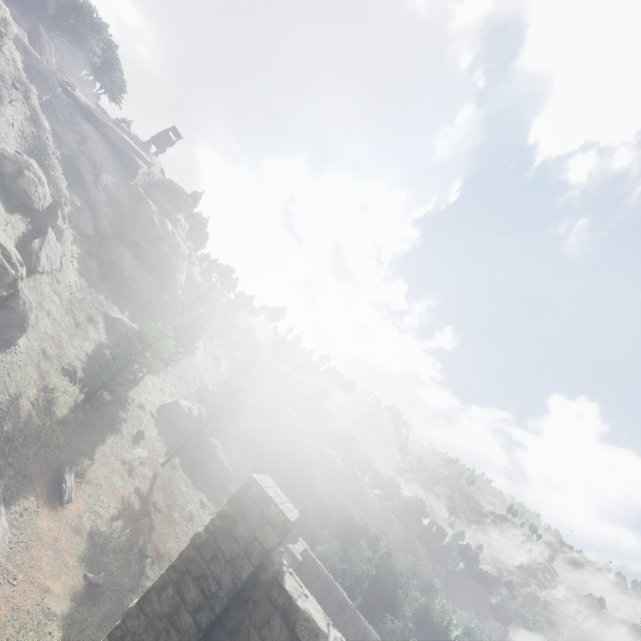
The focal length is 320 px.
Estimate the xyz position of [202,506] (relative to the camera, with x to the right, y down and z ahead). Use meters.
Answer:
(-12.31, 19.44, 33.53)

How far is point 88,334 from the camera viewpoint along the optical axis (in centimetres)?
3238

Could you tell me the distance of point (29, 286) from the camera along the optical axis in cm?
2534

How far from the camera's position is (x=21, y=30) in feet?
139

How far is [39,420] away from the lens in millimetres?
19781

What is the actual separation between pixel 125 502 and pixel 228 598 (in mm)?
23063

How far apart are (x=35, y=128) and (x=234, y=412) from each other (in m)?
32.5

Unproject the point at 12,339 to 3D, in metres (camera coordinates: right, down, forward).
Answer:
(-16.91, 1.02, 17.59)

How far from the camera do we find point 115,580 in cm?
1866

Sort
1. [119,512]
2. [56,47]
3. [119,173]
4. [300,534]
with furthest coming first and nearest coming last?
[56,47], [119,173], [300,534], [119,512]

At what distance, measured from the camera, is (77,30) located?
57344 mm

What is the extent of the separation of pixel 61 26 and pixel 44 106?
83.6ft

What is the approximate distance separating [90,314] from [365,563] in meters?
42.2

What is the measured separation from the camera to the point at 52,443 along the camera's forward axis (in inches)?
793

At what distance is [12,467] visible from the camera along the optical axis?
56.3ft

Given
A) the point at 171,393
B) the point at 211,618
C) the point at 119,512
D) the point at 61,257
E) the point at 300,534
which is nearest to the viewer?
the point at 211,618

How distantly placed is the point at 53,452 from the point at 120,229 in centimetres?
4133

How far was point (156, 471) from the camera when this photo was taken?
1160 inches

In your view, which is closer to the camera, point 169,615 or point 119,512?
point 169,615

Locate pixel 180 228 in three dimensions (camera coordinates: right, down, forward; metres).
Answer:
(-30.76, -20.18, 70.56)

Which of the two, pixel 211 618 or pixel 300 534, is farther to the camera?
pixel 300 534

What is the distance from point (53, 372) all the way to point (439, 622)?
5857 centimetres

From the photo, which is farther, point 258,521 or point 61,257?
point 61,257
